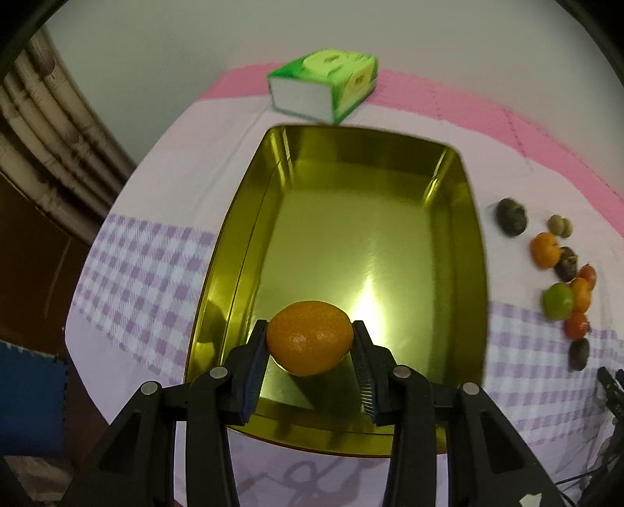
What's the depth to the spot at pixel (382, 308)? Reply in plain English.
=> The camera sees the spot at pixel (382, 308) at a depth of 17.2 centimeters.
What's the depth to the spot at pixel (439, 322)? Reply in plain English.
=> The camera sees the spot at pixel (439, 322) at a depth of 16.3 centimeters.
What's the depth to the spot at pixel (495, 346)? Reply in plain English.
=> The camera sees the spot at pixel (495, 346) at a depth of 15.0 centimeters.
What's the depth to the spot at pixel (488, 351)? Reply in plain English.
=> The camera sees the spot at pixel (488, 351) at a depth of 15.0 centimeters.
